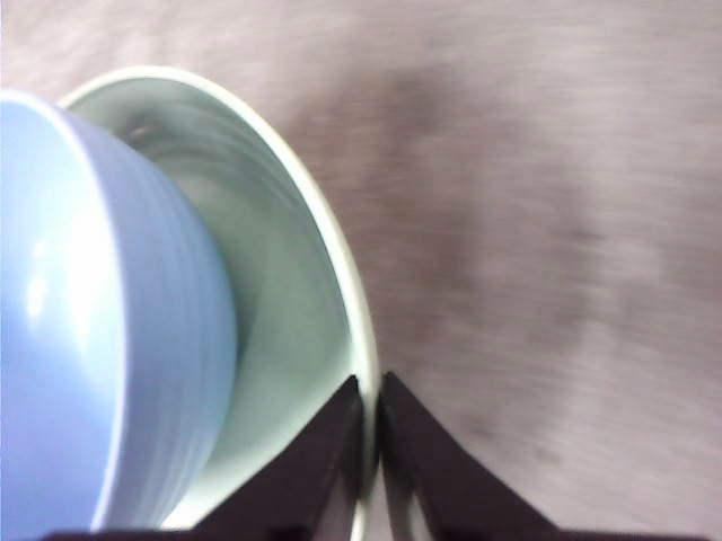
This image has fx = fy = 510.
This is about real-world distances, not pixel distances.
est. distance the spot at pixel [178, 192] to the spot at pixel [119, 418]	7.6 centimetres
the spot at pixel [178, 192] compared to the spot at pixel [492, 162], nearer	the spot at pixel [178, 192]
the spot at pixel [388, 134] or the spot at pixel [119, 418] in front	the spot at pixel [119, 418]
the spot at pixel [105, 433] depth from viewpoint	18.1 centimetres
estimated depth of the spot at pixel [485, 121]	21.1 centimetres
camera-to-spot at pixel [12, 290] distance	19.6 centimetres
